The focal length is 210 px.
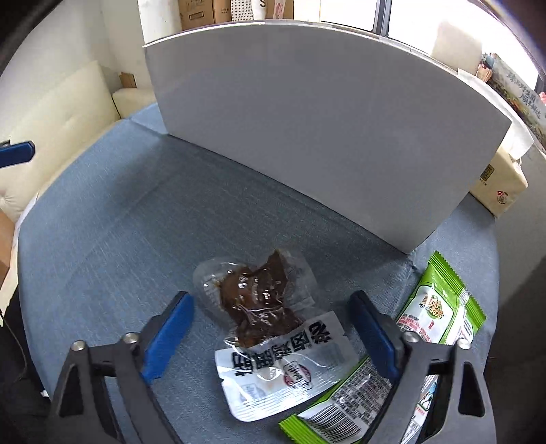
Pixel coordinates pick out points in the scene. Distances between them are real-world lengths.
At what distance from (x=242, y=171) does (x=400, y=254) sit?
5.64 inches

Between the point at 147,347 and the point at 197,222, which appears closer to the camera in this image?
the point at 147,347

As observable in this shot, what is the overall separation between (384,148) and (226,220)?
0.367ft

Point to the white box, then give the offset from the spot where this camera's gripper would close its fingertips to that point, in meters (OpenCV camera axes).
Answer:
(328, 137), offset (0.032, -0.093, -0.023)

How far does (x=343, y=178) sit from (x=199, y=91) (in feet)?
0.43

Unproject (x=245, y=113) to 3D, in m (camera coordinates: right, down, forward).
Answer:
(-0.017, -0.085, 0.127)

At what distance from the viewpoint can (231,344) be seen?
98 millimetres

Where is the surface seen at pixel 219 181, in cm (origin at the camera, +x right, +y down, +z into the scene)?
(-4.1, -4.6, 16.7)

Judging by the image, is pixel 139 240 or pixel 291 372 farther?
pixel 139 240

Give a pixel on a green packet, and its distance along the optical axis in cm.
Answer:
(440, 314), 9.1 cm

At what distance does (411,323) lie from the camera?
0.09 metres

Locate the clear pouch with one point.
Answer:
(270,328)

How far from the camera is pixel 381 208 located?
4.70 inches

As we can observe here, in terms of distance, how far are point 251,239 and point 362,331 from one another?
0.09m

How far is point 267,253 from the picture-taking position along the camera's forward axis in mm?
133

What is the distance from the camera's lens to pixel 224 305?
0.346ft

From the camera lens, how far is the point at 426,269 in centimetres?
11.6

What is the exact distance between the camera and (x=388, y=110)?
0.07 metres

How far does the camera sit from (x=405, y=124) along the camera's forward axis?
72 mm

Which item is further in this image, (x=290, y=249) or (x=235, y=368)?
(x=290, y=249)
